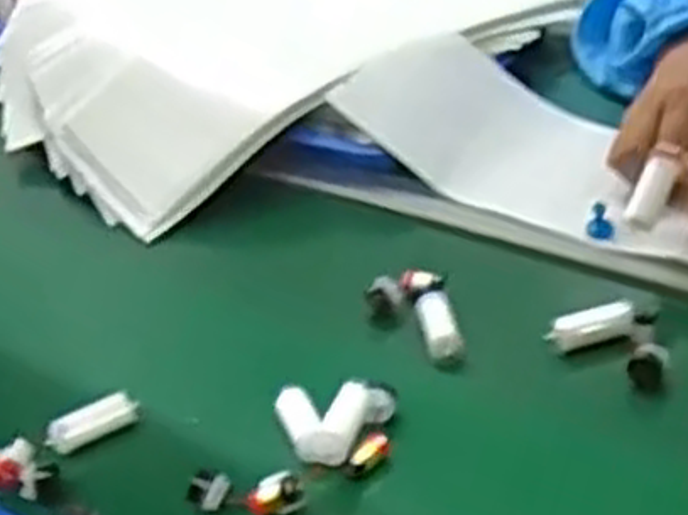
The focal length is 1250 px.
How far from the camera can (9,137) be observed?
111.8 centimetres

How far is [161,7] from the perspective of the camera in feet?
3.973

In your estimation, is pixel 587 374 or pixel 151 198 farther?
pixel 151 198

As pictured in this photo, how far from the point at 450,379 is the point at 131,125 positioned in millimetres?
405

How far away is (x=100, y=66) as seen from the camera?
3.725 ft

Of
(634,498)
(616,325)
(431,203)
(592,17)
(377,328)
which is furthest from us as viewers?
(592,17)

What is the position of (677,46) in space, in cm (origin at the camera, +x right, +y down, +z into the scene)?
(26.3, -16.7, 98.0)

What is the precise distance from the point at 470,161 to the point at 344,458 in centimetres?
34.7

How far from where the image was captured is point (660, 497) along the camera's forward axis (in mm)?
691

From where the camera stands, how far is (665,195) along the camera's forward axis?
82.1 cm

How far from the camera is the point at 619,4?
1.085 metres

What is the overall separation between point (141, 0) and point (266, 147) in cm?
30.2

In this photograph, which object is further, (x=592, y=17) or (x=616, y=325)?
(x=592, y=17)

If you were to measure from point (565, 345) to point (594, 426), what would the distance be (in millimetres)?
60

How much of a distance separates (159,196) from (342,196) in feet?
0.475

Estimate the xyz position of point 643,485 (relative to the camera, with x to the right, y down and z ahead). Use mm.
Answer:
(168, 128, 698)

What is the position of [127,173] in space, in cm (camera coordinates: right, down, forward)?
(-17.4, -6.8, 100.0)

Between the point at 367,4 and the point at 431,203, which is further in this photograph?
the point at 367,4

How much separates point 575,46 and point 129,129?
0.404 meters

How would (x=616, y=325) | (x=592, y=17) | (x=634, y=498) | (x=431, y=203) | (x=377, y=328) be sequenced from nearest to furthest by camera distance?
(x=634, y=498)
(x=616, y=325)
(x=377, y=328)
(x=431, y=203)
(x=592, y=17)

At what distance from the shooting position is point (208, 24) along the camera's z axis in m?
1.188

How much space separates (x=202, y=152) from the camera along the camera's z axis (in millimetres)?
1021

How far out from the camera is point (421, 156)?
99.0 centimetres
